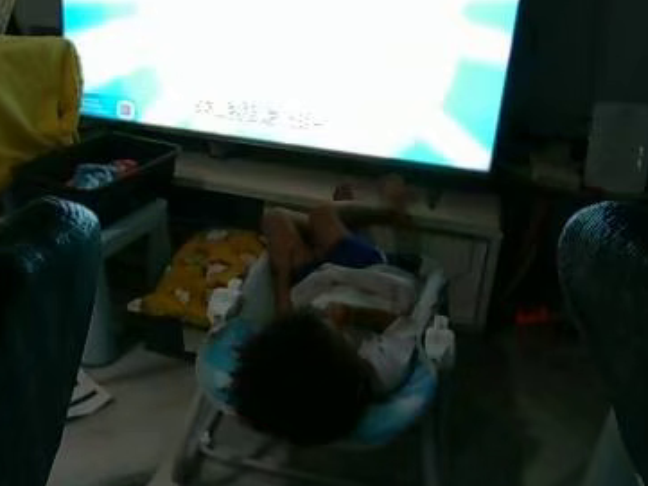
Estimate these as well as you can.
Operator: What distance is the spot at pixel (259,416) from the camera at? In millimeters, please.
Robot: 974 millimetres
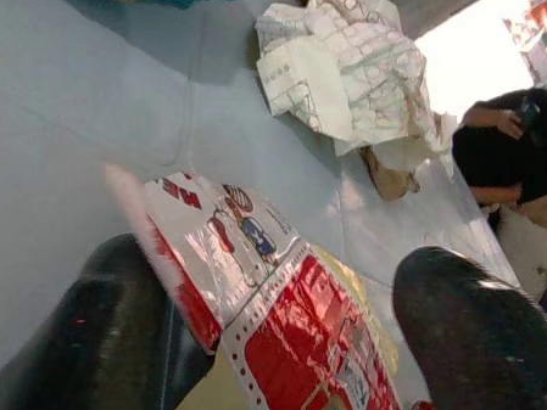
Operator: What distance is the spot at pixel (279,164) from the camera at? In millimeters, please.
Robot: 226 millimetres
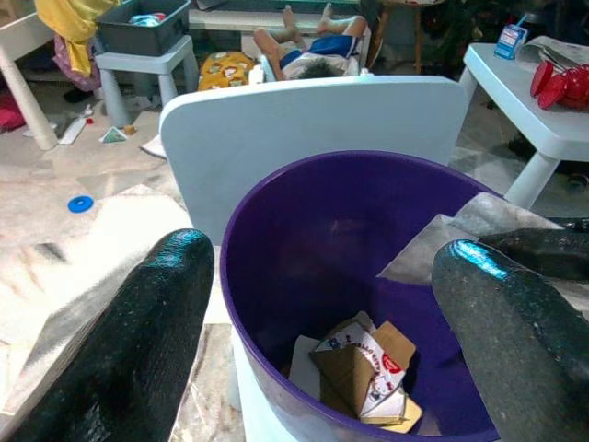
Operator: What distance is the spot at pixel (29,179) from the camera at? In millimeters, please.
Robot: 1259 millimetres
